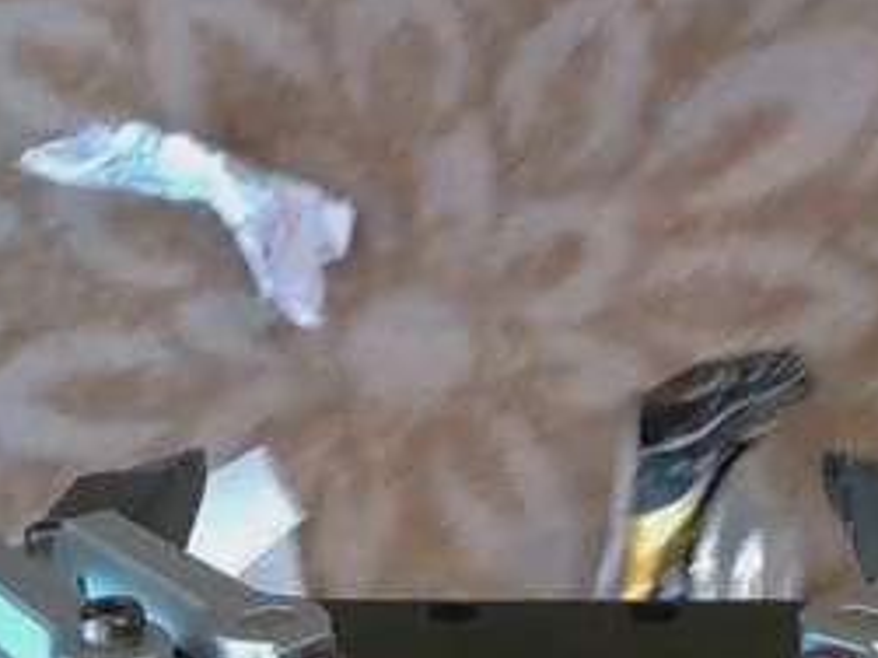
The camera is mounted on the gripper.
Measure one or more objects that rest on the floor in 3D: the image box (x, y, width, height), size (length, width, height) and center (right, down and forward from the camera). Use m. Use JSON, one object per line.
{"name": "crumpled silver wrapper", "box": [17, 122, 340, 207], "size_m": [0.085, 0.033, 0.021], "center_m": [-0.062, -0.033, 0.353]}

